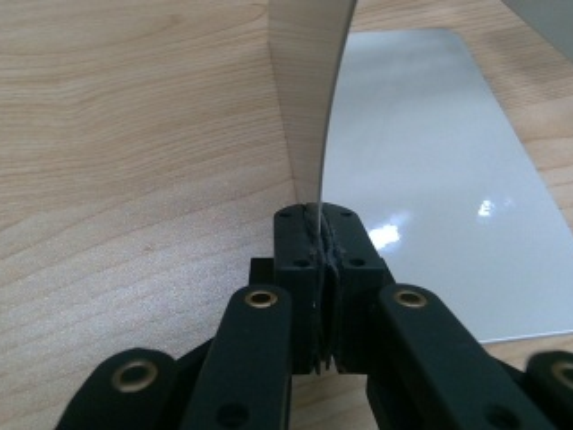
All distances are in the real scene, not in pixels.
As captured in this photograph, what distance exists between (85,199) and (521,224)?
140 millimetres

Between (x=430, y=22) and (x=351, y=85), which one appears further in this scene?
(x=430, y=22)

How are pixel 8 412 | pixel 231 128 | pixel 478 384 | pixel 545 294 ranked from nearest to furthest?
pixel 478 384 < pixel 8 412 < pixel 545 294 < pixel 231 128

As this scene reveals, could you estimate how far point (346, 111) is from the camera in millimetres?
149

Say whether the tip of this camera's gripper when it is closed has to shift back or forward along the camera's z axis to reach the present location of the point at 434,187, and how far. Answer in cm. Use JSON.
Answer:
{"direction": "forward", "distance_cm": 1.9}

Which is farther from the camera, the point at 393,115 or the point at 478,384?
the point at 393,115

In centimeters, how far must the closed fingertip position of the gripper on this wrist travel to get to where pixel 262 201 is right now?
2.2

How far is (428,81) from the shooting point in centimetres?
16.2

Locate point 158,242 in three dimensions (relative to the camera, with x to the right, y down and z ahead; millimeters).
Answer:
(-38, 8, 115)

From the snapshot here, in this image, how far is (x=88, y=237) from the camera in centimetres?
11.4

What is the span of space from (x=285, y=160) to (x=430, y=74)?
0.079 meters

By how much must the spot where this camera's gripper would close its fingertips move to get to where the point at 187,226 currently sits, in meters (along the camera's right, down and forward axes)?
(-0.037, -0.004, 0.005)

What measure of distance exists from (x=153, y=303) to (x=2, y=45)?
5.35 inches

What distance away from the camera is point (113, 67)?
0.155 metres

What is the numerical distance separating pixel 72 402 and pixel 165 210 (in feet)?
0.249

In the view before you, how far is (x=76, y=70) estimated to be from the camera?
152 millimetres

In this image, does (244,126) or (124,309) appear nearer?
(124,309)

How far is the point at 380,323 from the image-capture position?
0.225 ft

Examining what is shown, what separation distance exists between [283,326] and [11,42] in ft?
0.576

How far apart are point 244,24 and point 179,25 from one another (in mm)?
29

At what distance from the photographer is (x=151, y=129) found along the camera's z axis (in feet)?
0.454

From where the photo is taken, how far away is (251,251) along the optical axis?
0.116 meters

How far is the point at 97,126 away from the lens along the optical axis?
138mm

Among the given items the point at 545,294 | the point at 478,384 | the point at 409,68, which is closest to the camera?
the point at 478,384

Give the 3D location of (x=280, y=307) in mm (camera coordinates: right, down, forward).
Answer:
(-1, 16, 68)

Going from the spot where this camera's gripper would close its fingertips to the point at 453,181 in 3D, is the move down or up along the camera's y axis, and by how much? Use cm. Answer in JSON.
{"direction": "up", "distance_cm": 1.9}

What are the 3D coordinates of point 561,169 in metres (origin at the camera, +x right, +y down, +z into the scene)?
(0.098, -0.016, 0.141)
